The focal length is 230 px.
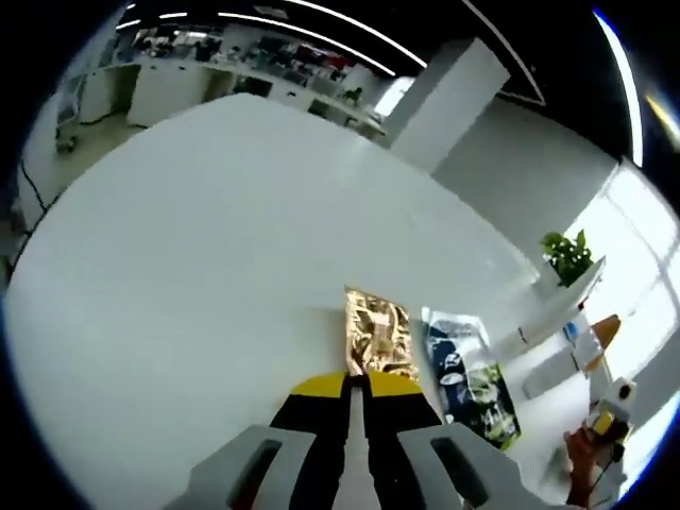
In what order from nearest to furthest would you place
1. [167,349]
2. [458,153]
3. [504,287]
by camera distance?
[167,349], [504,287], [458,153]

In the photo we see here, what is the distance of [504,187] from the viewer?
7.576 ft

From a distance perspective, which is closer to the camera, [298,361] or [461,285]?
[298,361]

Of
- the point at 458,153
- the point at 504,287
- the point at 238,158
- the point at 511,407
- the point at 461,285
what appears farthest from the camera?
the point at 458,153

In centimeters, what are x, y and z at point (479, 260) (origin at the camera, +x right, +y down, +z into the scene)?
(22.7, -1.4, 35.3)

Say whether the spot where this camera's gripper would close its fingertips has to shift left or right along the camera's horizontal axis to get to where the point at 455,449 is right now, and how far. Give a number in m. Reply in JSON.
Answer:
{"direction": "right", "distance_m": 0.032}

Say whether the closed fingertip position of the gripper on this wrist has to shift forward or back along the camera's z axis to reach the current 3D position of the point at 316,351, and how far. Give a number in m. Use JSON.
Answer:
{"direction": "back", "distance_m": 0.023}

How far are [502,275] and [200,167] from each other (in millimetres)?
512

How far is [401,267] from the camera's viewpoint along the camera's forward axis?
19.2cm

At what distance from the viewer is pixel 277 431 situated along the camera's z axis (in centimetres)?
5.2

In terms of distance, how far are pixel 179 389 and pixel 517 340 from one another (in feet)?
1.135

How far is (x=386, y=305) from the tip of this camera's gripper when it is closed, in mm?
38

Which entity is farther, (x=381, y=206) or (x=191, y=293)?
(x=381, y=206)

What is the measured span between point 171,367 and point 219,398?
2.3 centimetres

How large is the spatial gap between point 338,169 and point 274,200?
0.150 metres

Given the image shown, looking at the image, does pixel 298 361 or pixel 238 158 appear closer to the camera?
pixel 298 361

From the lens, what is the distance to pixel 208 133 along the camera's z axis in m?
0.187

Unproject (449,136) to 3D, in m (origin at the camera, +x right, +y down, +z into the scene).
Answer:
(1.226, -1.645, 2.260)

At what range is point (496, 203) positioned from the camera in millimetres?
2397

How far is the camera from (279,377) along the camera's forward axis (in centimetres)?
8.4

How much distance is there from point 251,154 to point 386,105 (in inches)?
189.72

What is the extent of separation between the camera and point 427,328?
0.152 m

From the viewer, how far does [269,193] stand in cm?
16.7

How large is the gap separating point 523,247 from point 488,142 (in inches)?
68.78

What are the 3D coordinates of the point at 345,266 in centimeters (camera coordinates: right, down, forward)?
(-0.4, -0.2, 15.5)

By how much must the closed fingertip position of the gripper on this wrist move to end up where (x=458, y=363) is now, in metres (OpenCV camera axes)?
(0.080, 0.018, 0.016)

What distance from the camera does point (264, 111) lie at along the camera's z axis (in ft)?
1.137
